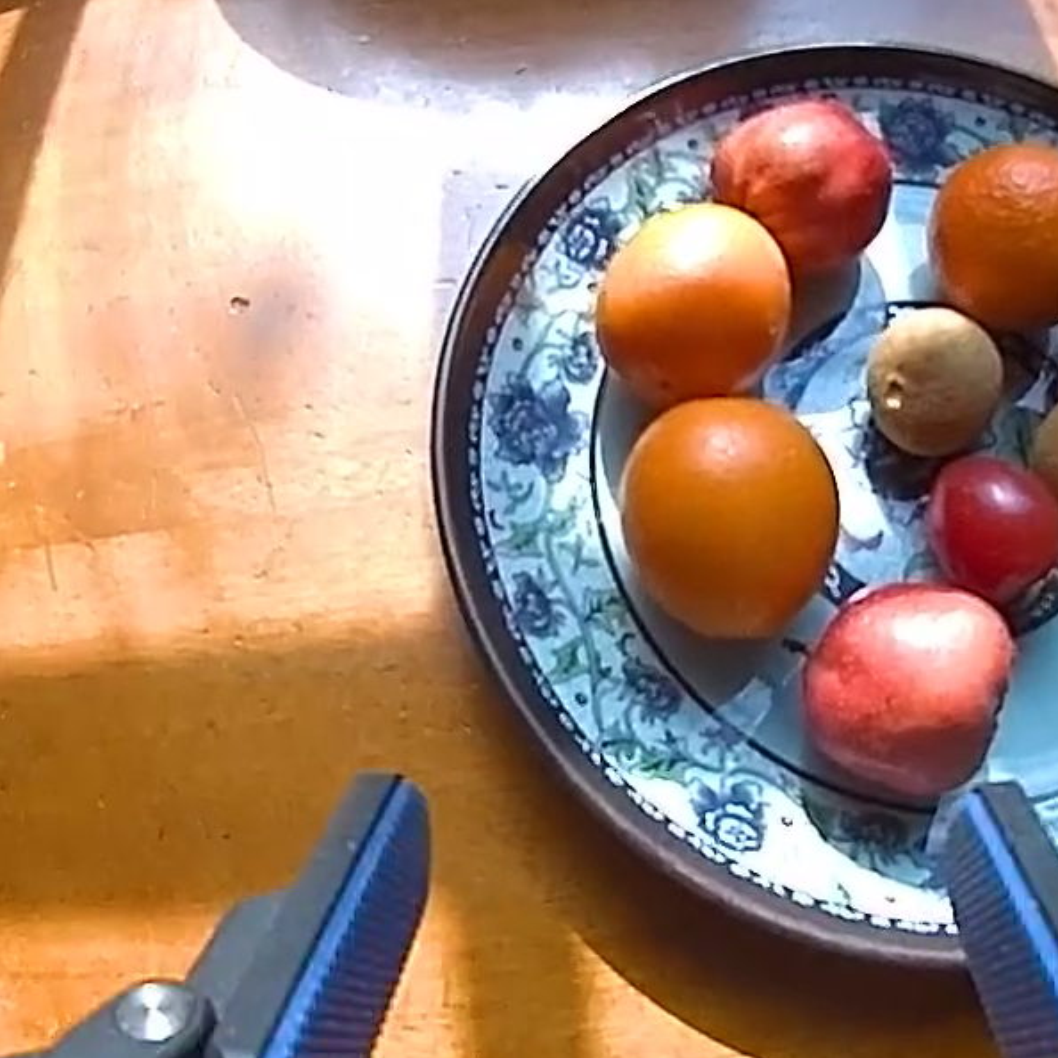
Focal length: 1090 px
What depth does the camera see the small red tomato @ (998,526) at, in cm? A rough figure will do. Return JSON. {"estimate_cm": 17}
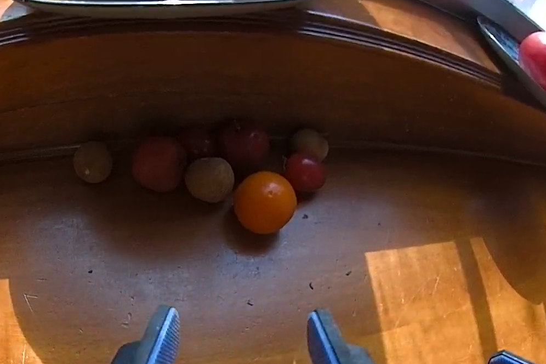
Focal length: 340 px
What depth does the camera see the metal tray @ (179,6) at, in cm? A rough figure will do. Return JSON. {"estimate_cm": 9}
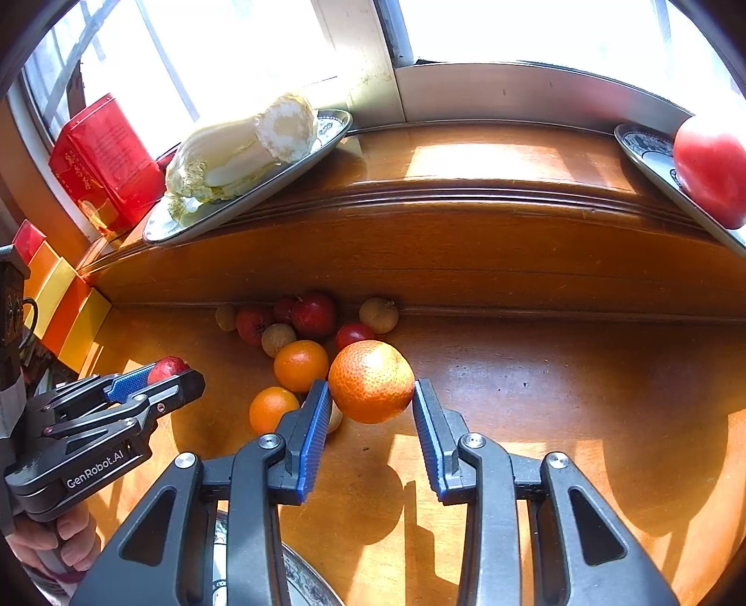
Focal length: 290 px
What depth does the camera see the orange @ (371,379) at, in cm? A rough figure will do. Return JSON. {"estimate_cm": 10}
